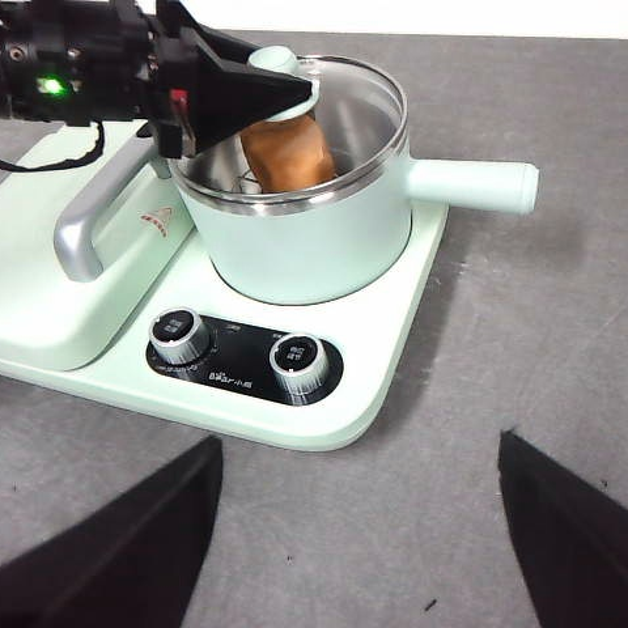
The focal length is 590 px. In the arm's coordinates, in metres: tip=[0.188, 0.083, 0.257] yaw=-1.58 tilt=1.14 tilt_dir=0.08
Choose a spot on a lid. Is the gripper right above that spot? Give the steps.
Lid: pixel (347, 113)
Spot straight below the gripper: below the picture
Error right in the picture: about -0.026 m
Error up in the picture: about 0.325 m
Picture right, in the arm's axes = (cos(yaw), sin(yaw)) = (cos(-1.58), sin(-1.58)) = (-0.009, -1.000)
Picture up, in the arm's axes = (-sin(yaw), cos(yaw)) = (1.000, -0.009)
Move = error right * picture right + error up * picture up = -0.026 * (-0.009, -1.000) + 0.325 * (1.000, -0.009) = (0.325, 0.023) m
Target = tip + move = (0.188, 0.083) + (0.325, 0.023) = (0.513, 0.106) m
Length of the move = sqrt(0.325^2 + 0.023^2) = 0.326 m
Lined up (within 0.02 m)? 0.326 >= 0.02, so no
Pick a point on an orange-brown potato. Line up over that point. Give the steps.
Orange-brown potato: pixel (288, 152)
Spot straight below the gripper: below the picture
Error right in the picture: about -0.061 m
Error up in the picture: about 0.268 m
Picture right, in the arm's axes = (cos(yaw), sin(yaw)) = (cos(-1.58), sin(-1.58)) = (-0.009, -1.000)
Picture up, in the arm's axes = (-sin(yaw), cos(yaw)) = (1.000, -0.009)
Move = error right * picture right + error up * picture up = -0.061 * (-0.009, -1.000) + 0.268 * (1.000, -0.009) = (0.269, 0.059) m
Target = tip + move = (0.188, 0.083) + (0.269, 0.059) = (0.457, 0.142) m
Length of the move = sqrt(0.269^2 + 0.059^2) = 0.275 m
Lined up before moving (within 0.02 m)? 0.275 >= 0.02, so no
